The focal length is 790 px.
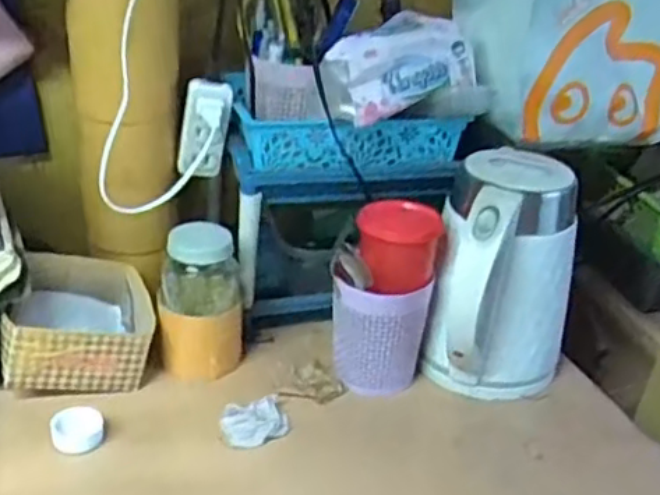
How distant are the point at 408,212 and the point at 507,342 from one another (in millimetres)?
158

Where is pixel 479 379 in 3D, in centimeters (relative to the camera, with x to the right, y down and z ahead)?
(14.5, 12.9, 76.3)

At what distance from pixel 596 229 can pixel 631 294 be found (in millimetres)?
98

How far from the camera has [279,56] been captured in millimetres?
798

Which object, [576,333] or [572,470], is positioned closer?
[572,470]

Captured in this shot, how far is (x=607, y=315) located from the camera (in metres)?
1.061

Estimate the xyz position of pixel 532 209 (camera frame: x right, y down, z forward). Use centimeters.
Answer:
(18.6, -3.4, 72.4)

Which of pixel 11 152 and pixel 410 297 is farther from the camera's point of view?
pixel 11 152

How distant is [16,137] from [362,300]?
1.340 feet

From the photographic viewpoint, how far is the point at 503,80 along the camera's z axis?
0.836 meters

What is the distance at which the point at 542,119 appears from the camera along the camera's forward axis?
33.46 inches

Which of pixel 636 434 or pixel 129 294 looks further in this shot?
pixel 129 294

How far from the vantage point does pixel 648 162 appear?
43.27 inches

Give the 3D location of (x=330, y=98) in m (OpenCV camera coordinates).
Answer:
(0.000, -0.143, 0.762)

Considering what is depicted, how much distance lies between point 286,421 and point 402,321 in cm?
14.4

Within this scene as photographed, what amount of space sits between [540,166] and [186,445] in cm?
42.4

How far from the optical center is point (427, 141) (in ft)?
2.712

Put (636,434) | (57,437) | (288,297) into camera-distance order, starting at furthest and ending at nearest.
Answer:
1. (288,297)
2. (636,434)
3. (57,437)

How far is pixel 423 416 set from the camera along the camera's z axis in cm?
75.9

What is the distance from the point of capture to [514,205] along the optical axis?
27.58 inches

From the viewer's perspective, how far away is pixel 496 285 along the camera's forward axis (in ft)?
2.403

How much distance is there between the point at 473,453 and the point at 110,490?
12.82 inches

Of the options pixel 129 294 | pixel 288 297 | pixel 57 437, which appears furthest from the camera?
pixel 288 297
